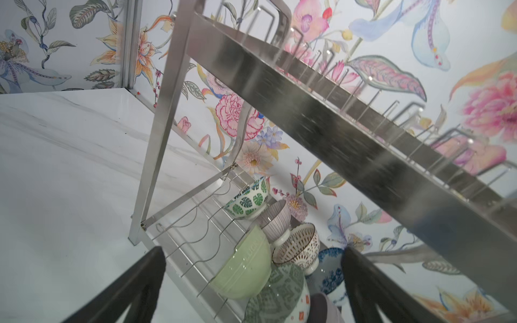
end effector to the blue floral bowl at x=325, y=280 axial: 6.9 inches
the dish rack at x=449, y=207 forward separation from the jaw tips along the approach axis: 0.5 inches
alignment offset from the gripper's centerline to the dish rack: right: 4.3 inches, up: 0.7 inches
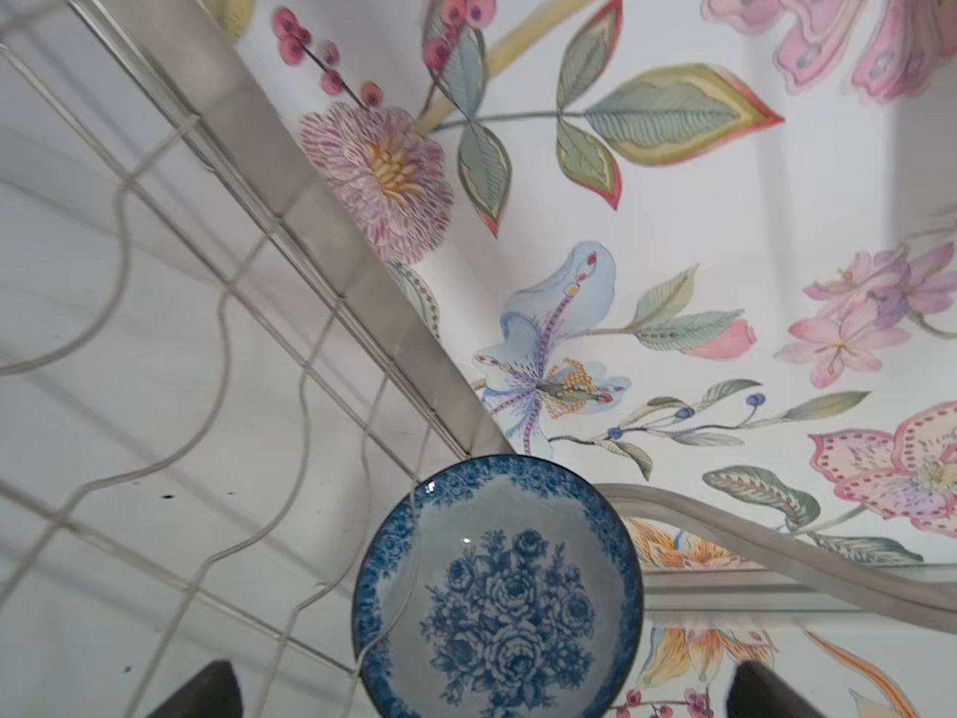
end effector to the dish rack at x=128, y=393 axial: 2.5 inches
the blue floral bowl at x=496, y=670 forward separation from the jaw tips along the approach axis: 3.4 inches
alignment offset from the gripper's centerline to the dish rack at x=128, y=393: left: 3.8 inches, up: 1.1 inches
